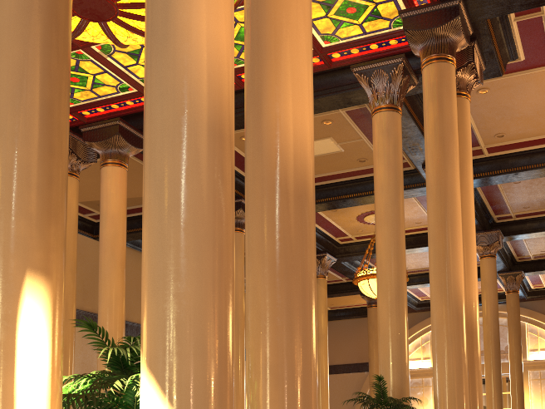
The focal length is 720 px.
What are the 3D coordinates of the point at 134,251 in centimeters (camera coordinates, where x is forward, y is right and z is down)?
(1699, -313, 109)

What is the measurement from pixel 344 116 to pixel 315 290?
25.3 feet

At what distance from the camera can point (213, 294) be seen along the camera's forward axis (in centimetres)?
268

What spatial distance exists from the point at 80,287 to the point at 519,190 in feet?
29.3

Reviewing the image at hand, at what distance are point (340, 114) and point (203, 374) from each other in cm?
869

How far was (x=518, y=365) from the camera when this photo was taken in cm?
1808

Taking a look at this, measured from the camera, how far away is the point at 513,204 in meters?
14.7

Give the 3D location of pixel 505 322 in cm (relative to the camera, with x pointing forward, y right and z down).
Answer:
(2302, 769, 378)

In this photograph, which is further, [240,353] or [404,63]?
[240,353]

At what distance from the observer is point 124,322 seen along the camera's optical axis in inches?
391

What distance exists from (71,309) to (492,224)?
30.9ft

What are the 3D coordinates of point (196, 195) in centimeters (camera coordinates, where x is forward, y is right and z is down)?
(278, -28, -3)

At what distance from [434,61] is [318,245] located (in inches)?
354

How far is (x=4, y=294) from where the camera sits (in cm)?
302

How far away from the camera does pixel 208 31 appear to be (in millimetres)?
3006

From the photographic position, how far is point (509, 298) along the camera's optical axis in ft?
61.4

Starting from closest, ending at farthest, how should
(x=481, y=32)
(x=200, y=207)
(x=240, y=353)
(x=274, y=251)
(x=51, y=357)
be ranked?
1. (x=200, y=207)
2. (x=51, y=357)
3. (x=274, y=251)
4. (x=481, y=32)
5. (x=240, y=353)

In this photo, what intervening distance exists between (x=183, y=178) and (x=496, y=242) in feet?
44.0

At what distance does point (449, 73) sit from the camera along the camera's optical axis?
7796 millimetres

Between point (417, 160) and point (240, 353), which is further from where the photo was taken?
point (240, 353)

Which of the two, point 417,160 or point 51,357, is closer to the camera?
point 51,357

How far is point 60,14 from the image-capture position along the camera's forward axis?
3519mm

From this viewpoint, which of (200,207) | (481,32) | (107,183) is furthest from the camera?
(107,183)
